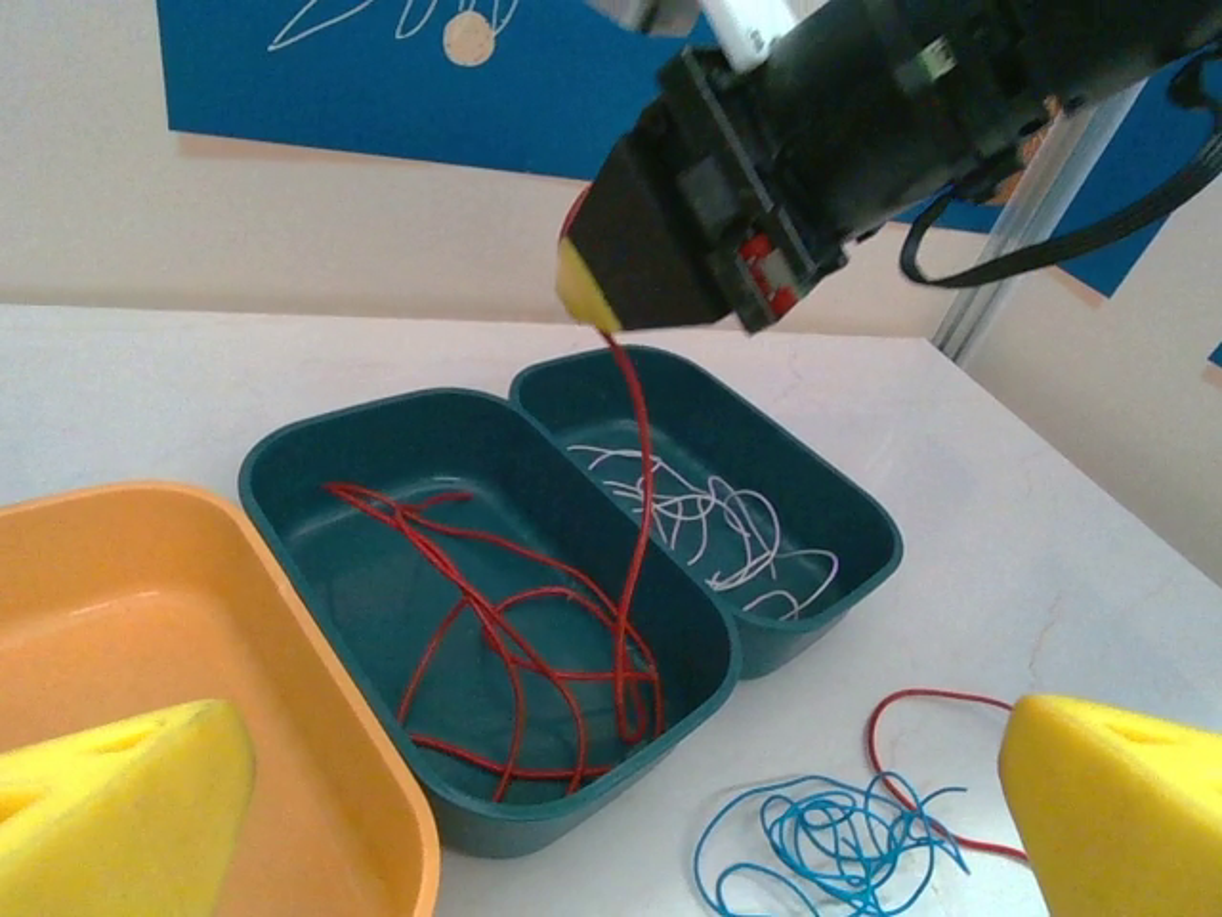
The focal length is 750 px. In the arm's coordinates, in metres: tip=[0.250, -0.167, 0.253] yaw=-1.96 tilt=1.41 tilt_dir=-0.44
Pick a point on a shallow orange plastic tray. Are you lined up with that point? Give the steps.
Shallow orange plastic tray: pixel (146, 600)
Going straight down, the gripper lands: below the picture
Gap right in the picture ~ -0.170 m
Gap up in the picture ~ 0.191 m
Picture right, in the arm's axes = (cos(yaw), sin(yaw)) = (cos(-1.96), sin(-1.96)) = (-0.379, -0.925)
Picture up, in the arm's axes = (-sin(yaw), cos(yaw)) = (0.925, -0.379)
Move = gap right * picture right + gap up * picture up = -0.170 * (-0.379, -0.925) + 0.191 * (0.925, -0.379) = (0.241, 0.085) m
New position = tip + move = (0.250, -0.167) + (0.241, 0.085) = (0.491, -0.082) m
Distance to move = sqrt(0.241**2 + 0.085**2) = 0.256 m
Lined up (within 0.02 m)? 0.256 >= 0.02, so no
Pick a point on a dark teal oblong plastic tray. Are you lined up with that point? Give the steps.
Dark teal oblong plastic tray: pixel (379, 602)
Going straight down, the gripper lands: below the picture
Gap right in the picture ~ -0.067 m
Gap up in the picture ~ 0.218 m
Picture right, in the arm's axes = (cos(yaw), sin(yaw)) = (cos(-1.96), sin(-1.96)) = (-0.379, -0.925)
Picture up, in the arm's axes = (-sin(yaw), cos(yaw)) = (0.925, -0.379)
Move = gap right * picture right + gap up * picture up = -0.067 * (-0.379, -0.925) + 0.218 * (0.925, -0.379) = (0.227, -0.021) m
New position = tip + move = (0.250, -0.167) + (0.227, -0.021) = (0.477, -0.188) m
Distance to move = sqrt(0.227**2 + (-0.021)**2) = 0.228 m
Lined up (within 0.02 m)? 0.228 >= 0.02, so no
